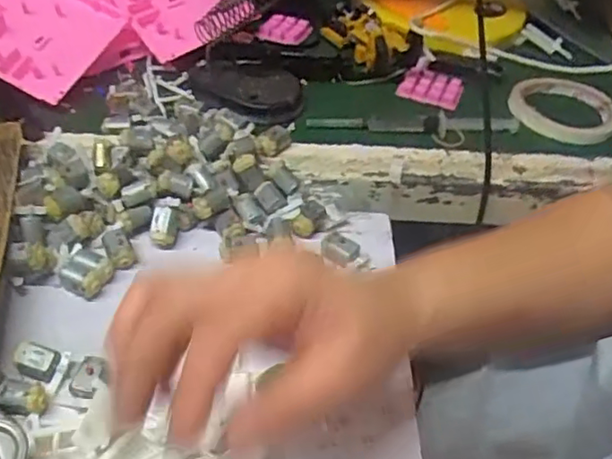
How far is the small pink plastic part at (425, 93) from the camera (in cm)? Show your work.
Edges: (400, 81), (461, 97)
True span ~ 6.2 cm
Apparent span = sqrt((461 - 400)**2 + (97 - 81)**2) = 63 px
Focal length ~ 590 px
Distance from the camera = focal length * true span / apparent span = 590 * 6.2 / 63 = 58.1 cm
